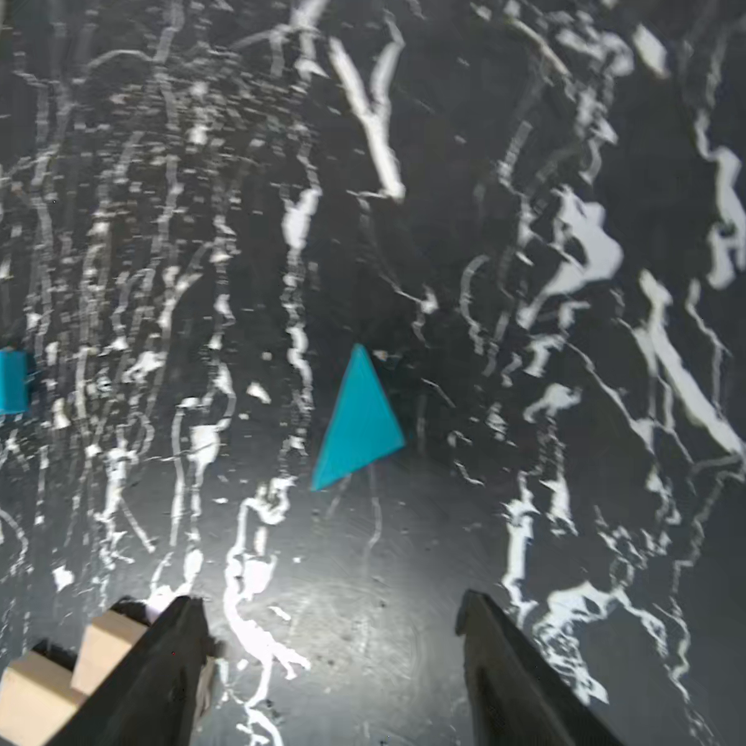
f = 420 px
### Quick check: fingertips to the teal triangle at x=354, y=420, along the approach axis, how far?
Approx. 7.3 centimeters.

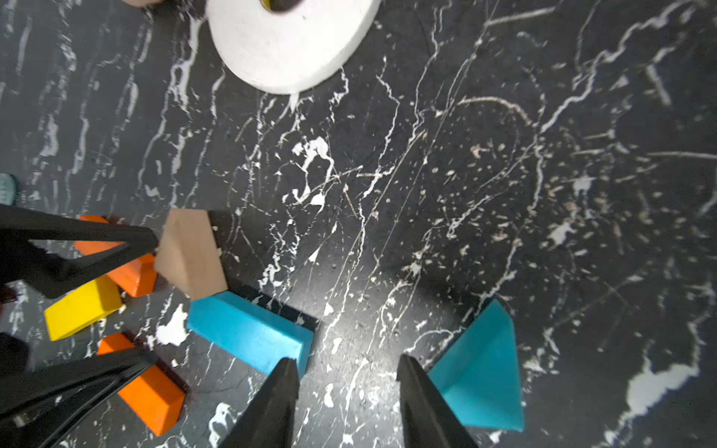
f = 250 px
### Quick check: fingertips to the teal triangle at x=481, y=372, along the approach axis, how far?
Approx. 0.5 centimeters.

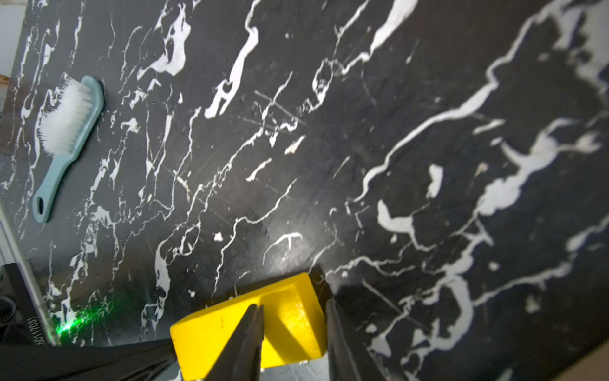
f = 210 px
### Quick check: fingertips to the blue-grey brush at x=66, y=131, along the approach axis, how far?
Approx. 10.8 centimeters.

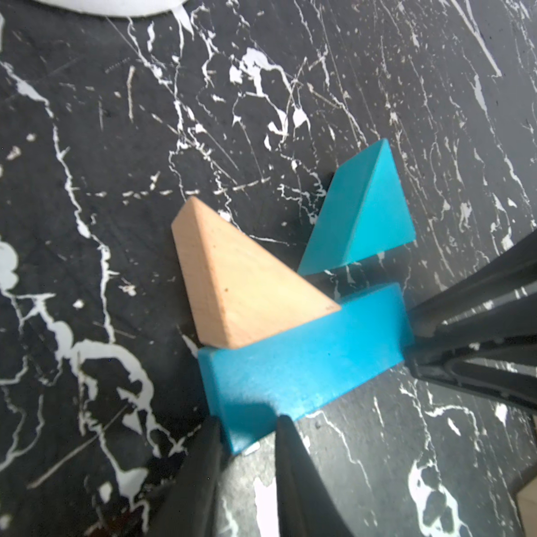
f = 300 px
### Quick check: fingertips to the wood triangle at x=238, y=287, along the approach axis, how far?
Approx. 1.2 centimeters.

